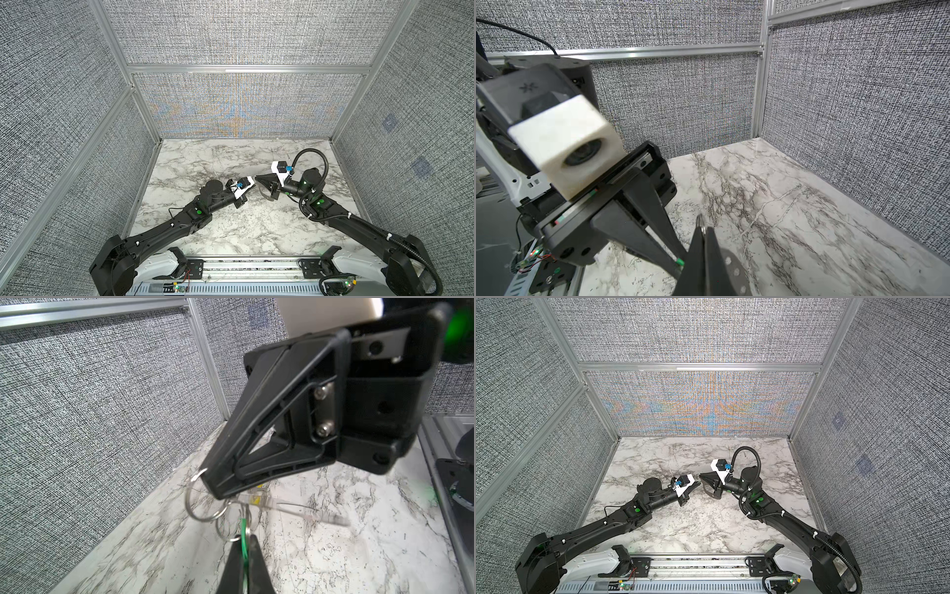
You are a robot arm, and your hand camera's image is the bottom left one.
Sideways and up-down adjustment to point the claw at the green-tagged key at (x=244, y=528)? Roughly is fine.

You point straight at the green-tagged key at (x=244, y=528) after moving 1 millimetre right and 10 millimetres up.

